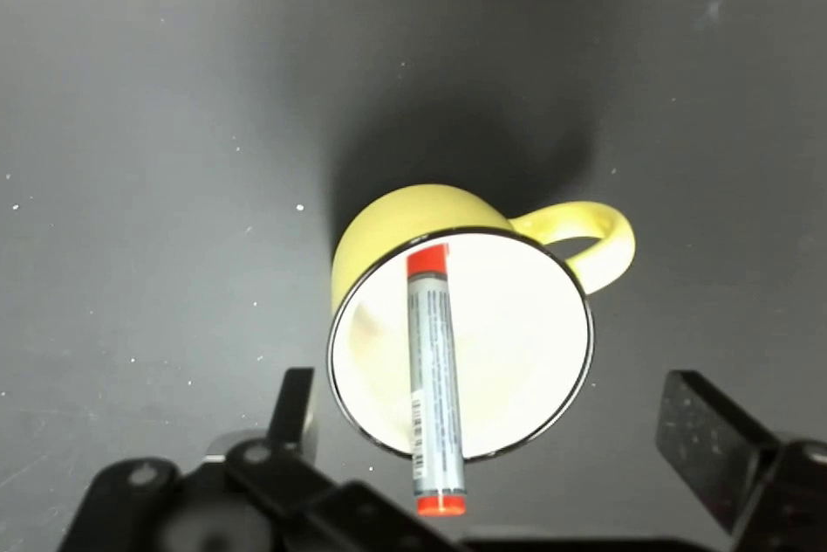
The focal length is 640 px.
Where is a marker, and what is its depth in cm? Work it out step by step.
Position in the image: (434, 376)
Endpoints: (410, 383), (457, 380)
Size in the image = sqrt((457 - 410)**2 + (383 - 380)**2) = 47 px
True size ~ 1.8 cm
Distance from the camera = focal length * true size / size in the image = 640 * 1.8 / 47 = 24.5 cm
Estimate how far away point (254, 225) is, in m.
0.291
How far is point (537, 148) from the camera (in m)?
0.288
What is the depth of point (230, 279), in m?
0.302
